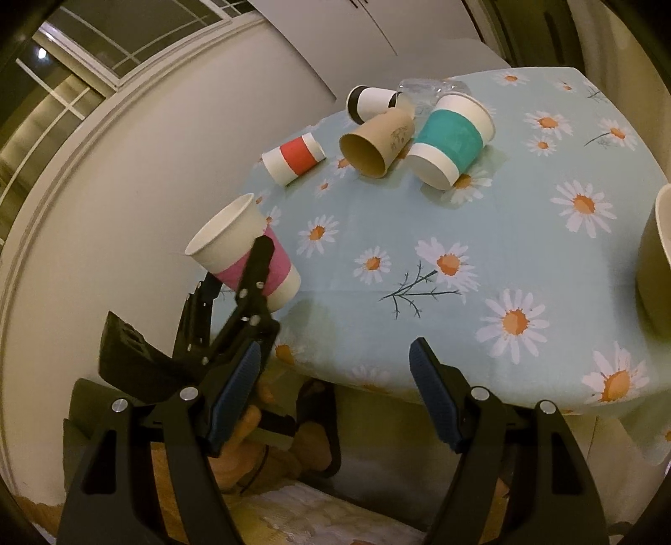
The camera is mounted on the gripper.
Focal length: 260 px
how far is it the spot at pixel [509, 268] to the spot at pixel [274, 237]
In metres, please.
0.193 metres
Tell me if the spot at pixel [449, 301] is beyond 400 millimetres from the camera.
no
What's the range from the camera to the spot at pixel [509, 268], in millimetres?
167 millimetres
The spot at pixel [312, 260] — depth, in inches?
11.9 inches
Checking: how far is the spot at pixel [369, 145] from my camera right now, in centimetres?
29.0 centimetres
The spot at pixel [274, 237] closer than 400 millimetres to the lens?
yes
